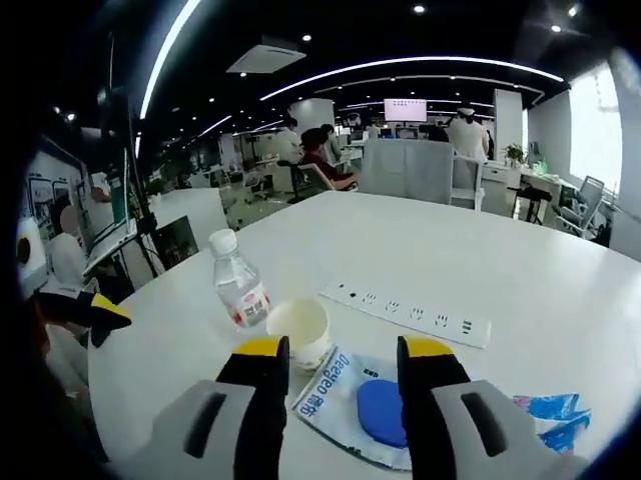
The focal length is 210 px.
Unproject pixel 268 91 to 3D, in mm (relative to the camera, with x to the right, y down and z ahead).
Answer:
(-1662, -3708, 3963)

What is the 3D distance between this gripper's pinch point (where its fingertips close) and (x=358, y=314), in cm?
21.5

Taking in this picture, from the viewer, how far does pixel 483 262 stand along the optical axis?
41.6cm

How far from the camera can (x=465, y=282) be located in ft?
1.20

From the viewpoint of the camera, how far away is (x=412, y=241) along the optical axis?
1.743 feet

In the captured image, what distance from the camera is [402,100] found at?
254.8cm

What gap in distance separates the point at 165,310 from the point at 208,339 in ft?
0.57

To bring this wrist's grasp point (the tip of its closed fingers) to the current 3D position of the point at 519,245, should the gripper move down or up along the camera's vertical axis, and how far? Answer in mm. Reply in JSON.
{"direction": "up", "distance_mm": 51}

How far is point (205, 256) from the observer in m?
0.55

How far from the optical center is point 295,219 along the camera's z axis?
0.74 meters

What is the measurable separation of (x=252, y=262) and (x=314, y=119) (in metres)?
5.09

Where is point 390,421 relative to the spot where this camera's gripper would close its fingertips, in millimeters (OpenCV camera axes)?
(44, 132, 32)

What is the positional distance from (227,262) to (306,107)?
5371mm

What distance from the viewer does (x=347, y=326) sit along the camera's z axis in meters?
0.31

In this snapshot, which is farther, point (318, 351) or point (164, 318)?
point (164, 318)

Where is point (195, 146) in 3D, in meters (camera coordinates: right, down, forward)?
(-3.552, -2.452, 4.024)

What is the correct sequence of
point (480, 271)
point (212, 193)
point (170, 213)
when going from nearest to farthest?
point (480, 271), point (170, 213), point (212, 193)

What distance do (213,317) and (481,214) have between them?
89.6cm

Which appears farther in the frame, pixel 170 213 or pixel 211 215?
pixel 211 215

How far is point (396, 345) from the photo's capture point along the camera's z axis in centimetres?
26.9

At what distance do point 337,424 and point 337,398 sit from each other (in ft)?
0.11

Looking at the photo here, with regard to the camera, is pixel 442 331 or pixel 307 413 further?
pixel 442 331

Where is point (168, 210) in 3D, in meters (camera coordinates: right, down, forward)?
(-1.656, -0.330, 1.575)

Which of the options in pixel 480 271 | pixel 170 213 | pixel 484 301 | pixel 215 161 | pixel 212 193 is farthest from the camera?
pixel 215 161

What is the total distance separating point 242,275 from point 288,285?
0.19 meters

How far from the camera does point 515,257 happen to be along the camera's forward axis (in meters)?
0.41

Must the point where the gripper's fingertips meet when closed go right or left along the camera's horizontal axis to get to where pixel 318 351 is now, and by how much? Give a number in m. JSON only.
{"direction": "left", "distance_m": 0.032}
